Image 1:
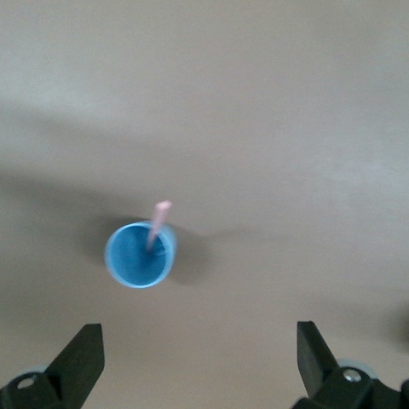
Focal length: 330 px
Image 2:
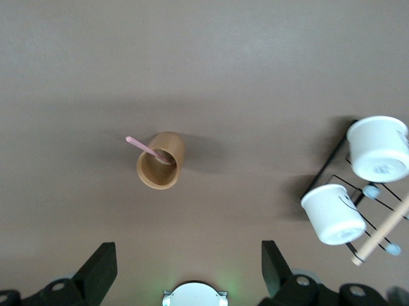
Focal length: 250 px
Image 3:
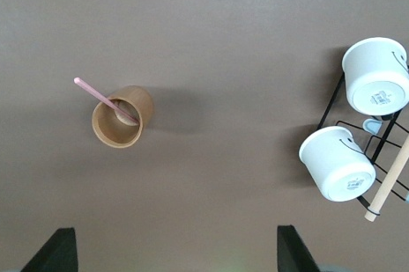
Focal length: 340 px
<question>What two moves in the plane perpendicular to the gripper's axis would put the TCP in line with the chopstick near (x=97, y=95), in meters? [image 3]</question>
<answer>0.132 left and 0.038 up</answer>
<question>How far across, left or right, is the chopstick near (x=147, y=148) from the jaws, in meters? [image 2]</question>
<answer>0.085 left</answer>
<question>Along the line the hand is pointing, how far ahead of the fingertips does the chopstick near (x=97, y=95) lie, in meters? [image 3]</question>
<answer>0.326</answer>
